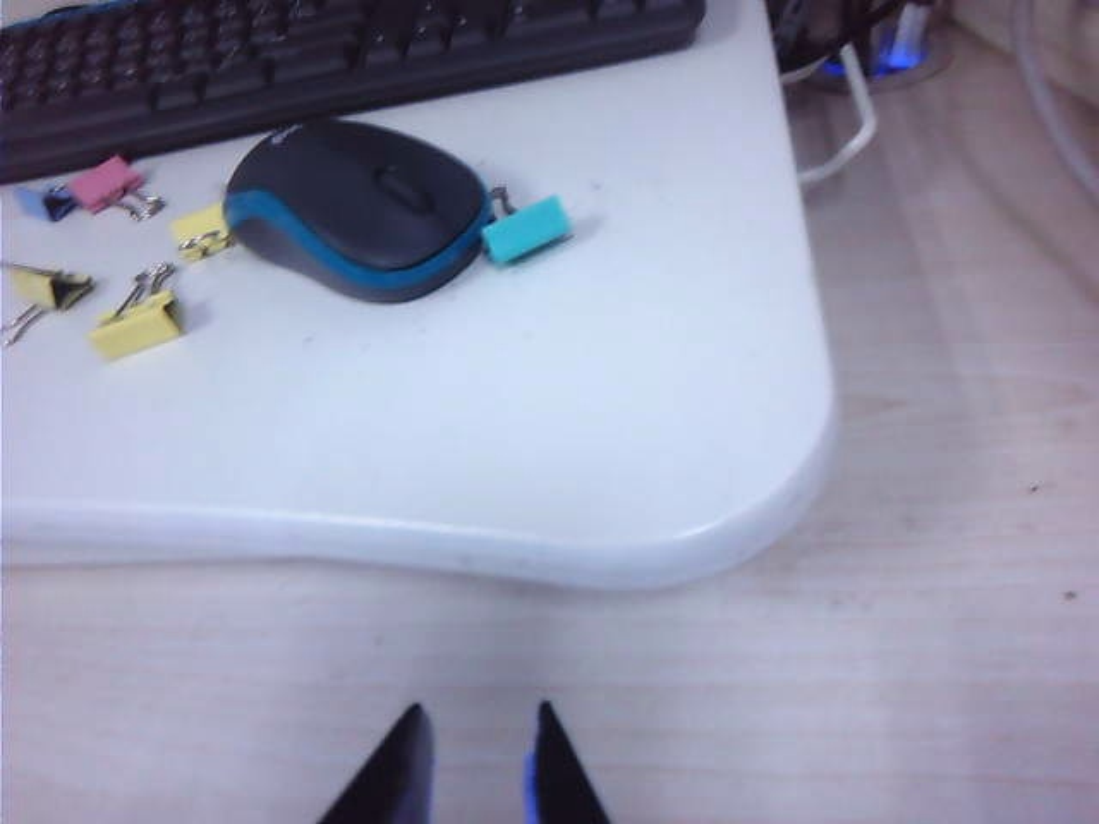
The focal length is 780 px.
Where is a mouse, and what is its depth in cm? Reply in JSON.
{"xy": [361, 206], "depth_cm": 23.4}
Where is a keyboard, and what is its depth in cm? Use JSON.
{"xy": [131, 78], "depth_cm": 37.2}
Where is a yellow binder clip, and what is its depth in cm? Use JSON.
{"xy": [146, 318], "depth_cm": 24.9}
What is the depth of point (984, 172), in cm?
32.2
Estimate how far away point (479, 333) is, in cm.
22.4
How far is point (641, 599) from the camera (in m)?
0.219
